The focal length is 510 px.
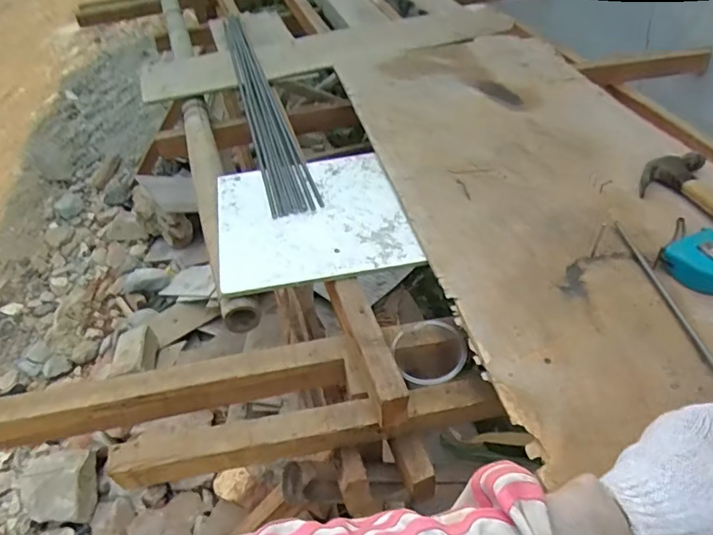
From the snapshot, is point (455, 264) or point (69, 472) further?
point (69, 472)

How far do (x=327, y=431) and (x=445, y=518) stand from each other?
0.244 m

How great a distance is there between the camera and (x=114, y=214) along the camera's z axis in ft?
7.958

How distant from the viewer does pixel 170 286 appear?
200.5cm

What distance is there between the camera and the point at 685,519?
0.324m

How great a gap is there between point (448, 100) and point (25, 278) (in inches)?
79.50

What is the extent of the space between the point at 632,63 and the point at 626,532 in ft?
4.418

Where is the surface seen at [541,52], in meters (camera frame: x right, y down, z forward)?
(0.410, -0.478, 1.153)

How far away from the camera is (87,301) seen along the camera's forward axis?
2.036 meters

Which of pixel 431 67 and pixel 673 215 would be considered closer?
pixel 673 215

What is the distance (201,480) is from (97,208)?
5.468 ft

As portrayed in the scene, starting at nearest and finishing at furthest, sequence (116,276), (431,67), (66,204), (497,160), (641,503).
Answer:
(641,503) → (497,160) → (431,67) → (116,276) → (66,204)

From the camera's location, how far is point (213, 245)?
0.764 metres

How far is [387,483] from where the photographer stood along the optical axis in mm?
668

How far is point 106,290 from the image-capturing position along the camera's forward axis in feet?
6.931

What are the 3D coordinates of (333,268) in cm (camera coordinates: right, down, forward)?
(-3.0, 0.1, 68.7)

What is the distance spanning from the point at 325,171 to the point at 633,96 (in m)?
0.932

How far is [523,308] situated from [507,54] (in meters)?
0.756

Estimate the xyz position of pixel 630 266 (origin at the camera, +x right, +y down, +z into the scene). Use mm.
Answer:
(346, -1, 654)

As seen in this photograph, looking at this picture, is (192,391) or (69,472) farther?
(69,472)

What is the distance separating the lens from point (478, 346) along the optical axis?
578 millimetres

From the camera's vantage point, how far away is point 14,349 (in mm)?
1875

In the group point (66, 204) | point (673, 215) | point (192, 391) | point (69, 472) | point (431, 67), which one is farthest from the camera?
point (66, 204)
